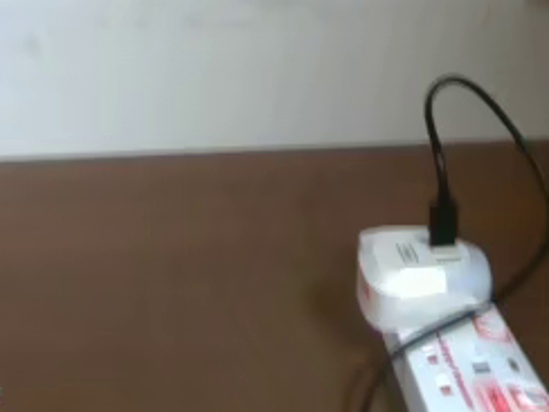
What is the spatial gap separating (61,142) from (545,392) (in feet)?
1.44

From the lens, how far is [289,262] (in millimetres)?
496

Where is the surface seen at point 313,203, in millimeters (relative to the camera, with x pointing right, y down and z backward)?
(32, -3, -566)

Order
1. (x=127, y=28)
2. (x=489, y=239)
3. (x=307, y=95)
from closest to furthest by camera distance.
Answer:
(x=489, y=239), (x=127, y=28), (x=307, y=95)

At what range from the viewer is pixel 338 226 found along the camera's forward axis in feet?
1.75

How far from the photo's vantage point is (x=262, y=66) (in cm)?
61.5

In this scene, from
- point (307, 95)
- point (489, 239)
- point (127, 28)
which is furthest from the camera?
point (307, 95)

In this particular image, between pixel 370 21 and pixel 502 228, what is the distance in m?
0.21

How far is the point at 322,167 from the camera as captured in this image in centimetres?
62.2

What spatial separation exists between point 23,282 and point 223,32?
0.830 ft

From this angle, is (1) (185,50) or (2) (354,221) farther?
(1) (185,50)

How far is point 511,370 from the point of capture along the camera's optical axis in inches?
14.27

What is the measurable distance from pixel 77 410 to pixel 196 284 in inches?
4.61

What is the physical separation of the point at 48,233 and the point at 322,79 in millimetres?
256

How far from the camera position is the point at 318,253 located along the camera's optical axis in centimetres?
50.4

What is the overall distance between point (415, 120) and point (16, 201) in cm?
34.1

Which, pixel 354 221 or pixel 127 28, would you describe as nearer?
pixel 354 221

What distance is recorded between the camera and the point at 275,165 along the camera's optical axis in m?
0.63

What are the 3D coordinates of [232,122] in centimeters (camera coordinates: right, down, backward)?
(-3.5, -7.3, -63.7)

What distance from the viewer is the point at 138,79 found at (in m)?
0.61

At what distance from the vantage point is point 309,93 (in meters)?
0.63

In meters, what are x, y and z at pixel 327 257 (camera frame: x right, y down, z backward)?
(0.037, 0.034, -0.498)

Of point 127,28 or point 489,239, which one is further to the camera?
point 127,28
